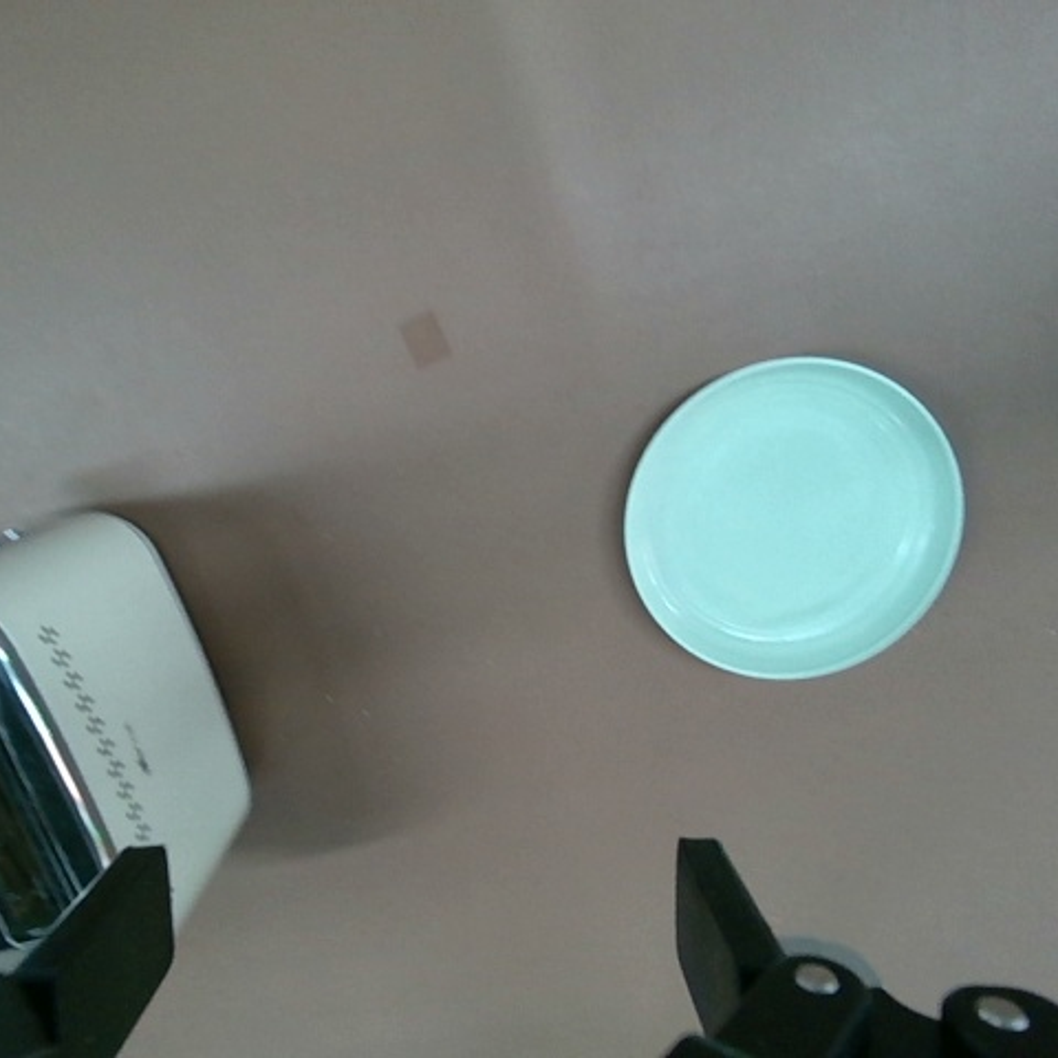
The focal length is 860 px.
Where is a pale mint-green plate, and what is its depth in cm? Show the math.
Pixel: (796, 516)
Edge pixels: (627, 517), (962, 517)
Size in the image = 962 - 627 = 335 px
True size ~ 19.9 cm
Depth = focal length * true size / size in the image = 860 * 19.9 / 335 = 51.1 cm
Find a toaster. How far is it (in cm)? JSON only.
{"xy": [27, 677], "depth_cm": 40.6}
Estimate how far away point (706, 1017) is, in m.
0.13
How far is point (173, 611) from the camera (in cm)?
54.5
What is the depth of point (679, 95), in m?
0.47
